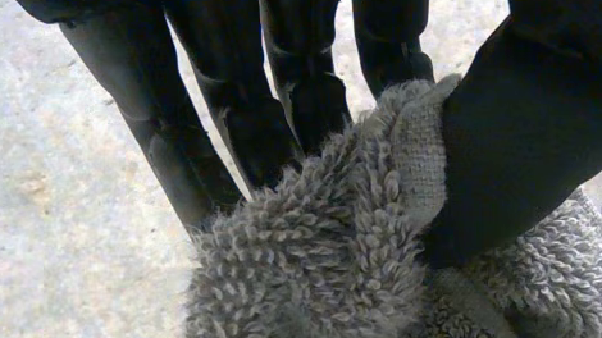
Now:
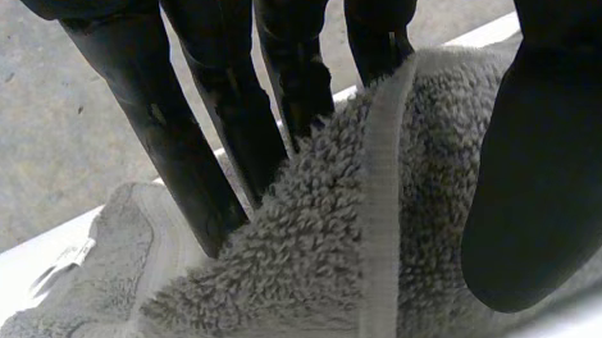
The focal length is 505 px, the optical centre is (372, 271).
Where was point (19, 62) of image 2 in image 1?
out of view
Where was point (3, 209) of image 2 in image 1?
out of view
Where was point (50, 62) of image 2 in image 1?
out of view
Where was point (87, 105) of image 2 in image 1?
out of view
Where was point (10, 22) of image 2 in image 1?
out of view
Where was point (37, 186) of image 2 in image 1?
out of view
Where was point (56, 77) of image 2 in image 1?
out of view
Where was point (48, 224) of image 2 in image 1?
out of view
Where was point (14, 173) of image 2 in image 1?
out of view
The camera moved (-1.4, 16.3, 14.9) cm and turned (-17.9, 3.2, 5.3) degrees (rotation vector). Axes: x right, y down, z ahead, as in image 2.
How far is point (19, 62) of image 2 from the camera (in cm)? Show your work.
Same point in image 1: out of view, so can't triangulate
Estimated depth ≈ 50.6 cm
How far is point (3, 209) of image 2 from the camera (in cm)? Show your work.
Same point in image 1: out of view, so can't triangulate
Estimated depth ≈ 53.7 cm
